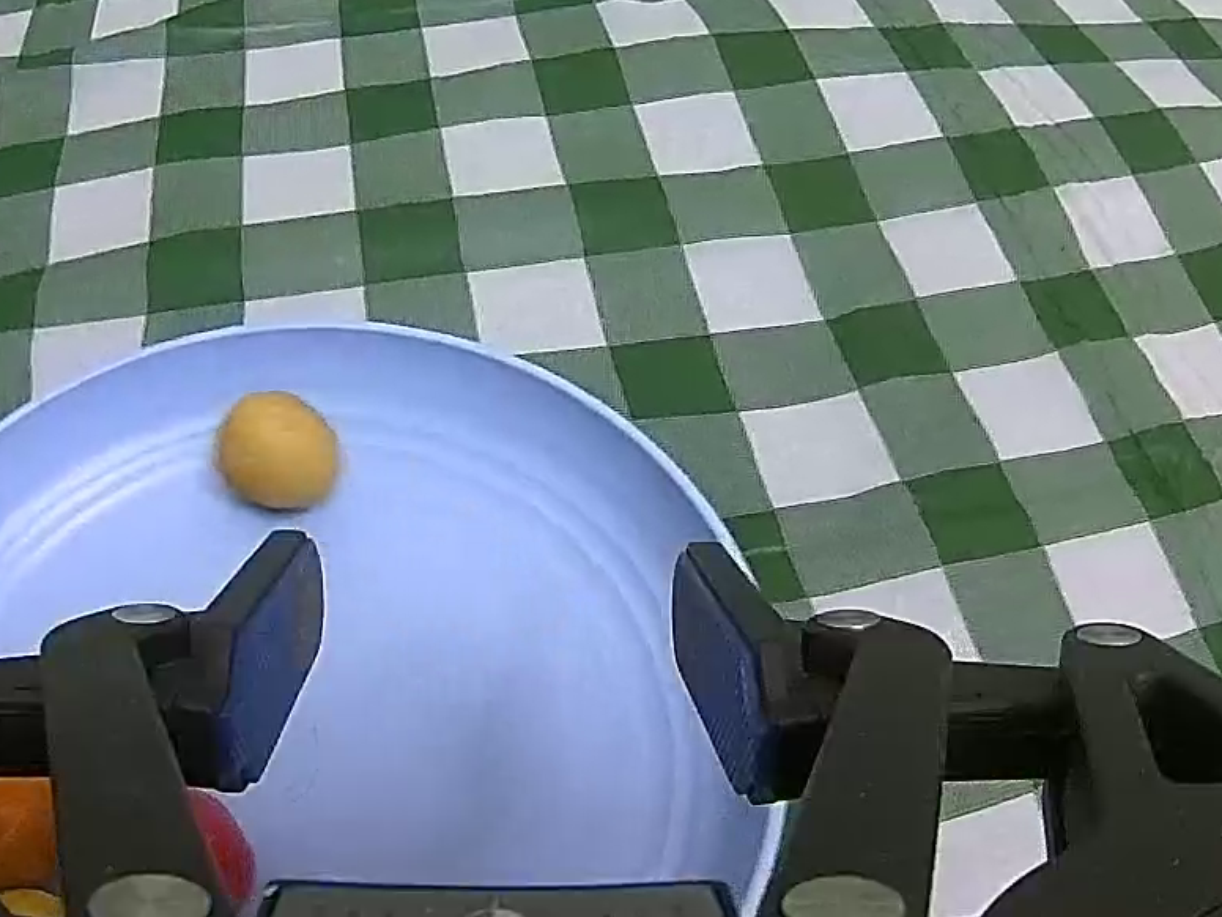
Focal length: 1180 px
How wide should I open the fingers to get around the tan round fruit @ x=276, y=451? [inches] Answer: approximately 1.1 inches
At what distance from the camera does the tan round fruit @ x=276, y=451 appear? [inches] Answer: approximately 10.2 inches
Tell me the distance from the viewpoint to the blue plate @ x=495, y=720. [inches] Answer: approximately 9.1 inches
